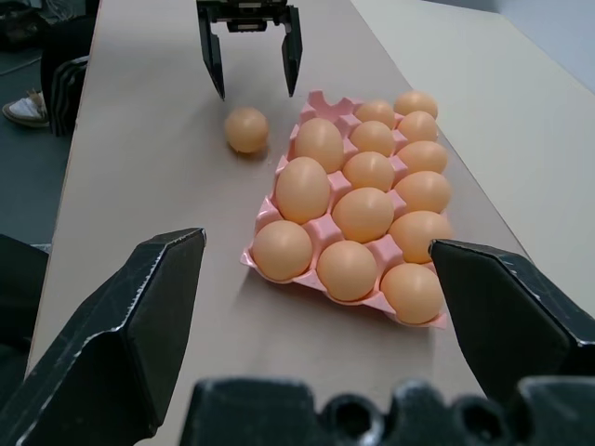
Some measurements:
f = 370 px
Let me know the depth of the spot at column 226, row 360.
8.3 inches
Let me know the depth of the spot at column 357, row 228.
10.1 inches
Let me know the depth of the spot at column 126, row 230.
10.0 inches
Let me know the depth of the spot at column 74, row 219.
9.8 inches
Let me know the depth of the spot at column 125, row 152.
11.9 inches
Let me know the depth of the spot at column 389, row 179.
11.3 inches
